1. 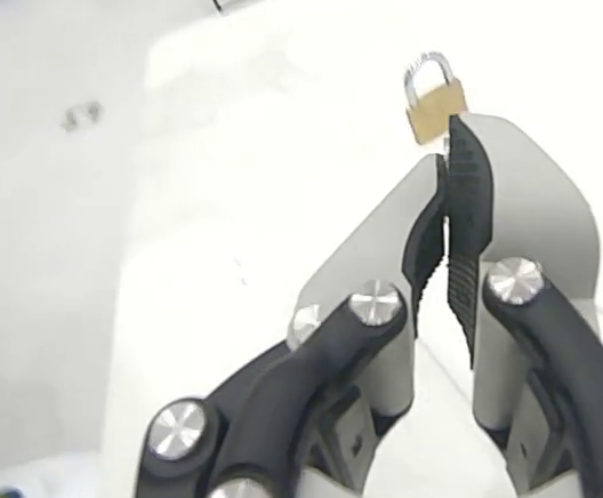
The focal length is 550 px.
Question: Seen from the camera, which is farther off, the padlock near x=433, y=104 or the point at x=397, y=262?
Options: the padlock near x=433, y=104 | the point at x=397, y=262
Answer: the padlock near x=433, y=104

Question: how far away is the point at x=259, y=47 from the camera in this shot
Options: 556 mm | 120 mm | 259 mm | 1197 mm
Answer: 556 mm

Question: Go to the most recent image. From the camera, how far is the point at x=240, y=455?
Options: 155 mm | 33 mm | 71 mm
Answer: 71 mm

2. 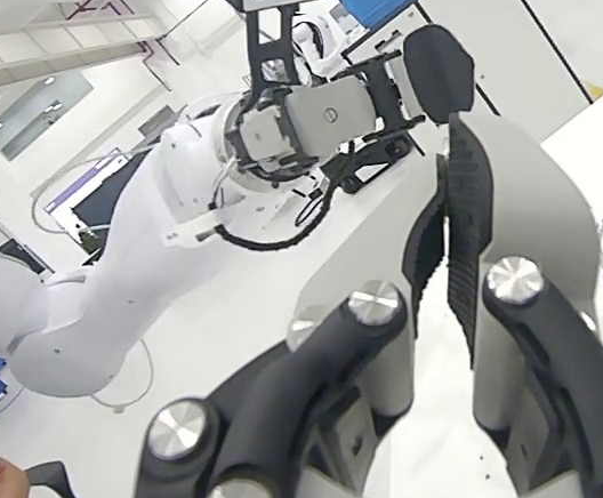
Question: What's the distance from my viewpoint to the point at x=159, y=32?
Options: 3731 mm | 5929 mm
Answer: 5929 mm

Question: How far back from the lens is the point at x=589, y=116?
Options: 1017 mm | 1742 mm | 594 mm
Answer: 594 mm

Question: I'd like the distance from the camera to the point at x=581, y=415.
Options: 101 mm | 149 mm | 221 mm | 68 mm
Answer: 68 mm

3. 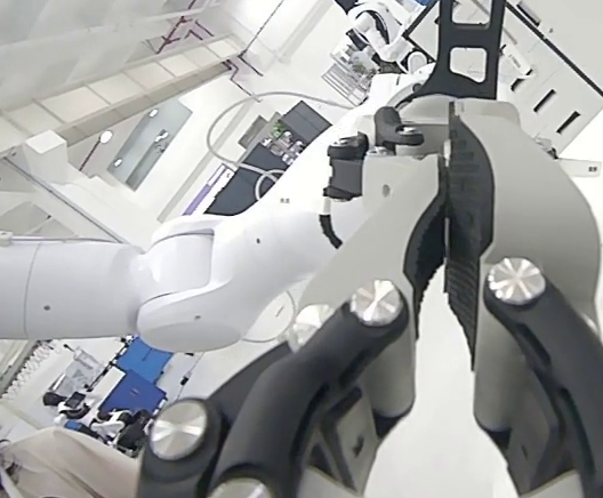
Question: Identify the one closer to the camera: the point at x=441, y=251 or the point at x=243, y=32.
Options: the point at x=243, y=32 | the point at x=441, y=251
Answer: the point at x=441, y=251

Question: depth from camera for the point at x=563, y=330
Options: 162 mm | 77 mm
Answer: 77 mm

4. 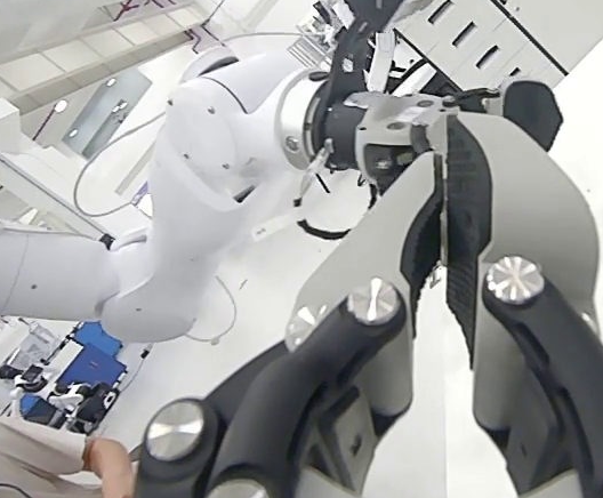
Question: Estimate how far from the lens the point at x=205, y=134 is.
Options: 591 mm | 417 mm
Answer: 417 mm

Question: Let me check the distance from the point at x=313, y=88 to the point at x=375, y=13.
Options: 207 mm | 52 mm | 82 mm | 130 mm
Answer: 82 mm

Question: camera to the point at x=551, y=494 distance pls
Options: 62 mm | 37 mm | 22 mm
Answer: 62 mm

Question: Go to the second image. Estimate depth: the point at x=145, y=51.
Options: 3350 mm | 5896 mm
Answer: 5896 mm

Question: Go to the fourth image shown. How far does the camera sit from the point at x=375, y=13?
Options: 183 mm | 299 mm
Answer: 299 mm

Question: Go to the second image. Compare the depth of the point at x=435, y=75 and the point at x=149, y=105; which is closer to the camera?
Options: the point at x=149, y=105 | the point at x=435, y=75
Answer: the point at x=435, y=75

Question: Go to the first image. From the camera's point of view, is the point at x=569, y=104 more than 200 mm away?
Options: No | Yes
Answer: Yes

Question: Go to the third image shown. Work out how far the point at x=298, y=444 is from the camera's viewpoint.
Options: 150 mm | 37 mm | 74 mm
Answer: 74 mm

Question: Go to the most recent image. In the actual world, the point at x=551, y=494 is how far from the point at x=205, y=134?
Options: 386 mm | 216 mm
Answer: 386 mm

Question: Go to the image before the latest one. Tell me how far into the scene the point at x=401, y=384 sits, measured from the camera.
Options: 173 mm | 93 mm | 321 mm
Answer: 93 mm

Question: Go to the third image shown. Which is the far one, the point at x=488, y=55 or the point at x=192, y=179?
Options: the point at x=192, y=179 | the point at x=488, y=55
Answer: the point at x=192, y=179

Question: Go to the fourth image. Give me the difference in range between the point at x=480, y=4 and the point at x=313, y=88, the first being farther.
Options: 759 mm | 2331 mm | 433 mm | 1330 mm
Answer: 1330 mm

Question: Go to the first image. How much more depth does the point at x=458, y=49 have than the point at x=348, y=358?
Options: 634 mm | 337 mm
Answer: 337 mm

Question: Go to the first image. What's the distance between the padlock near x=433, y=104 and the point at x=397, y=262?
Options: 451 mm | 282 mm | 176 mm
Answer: 282 mm

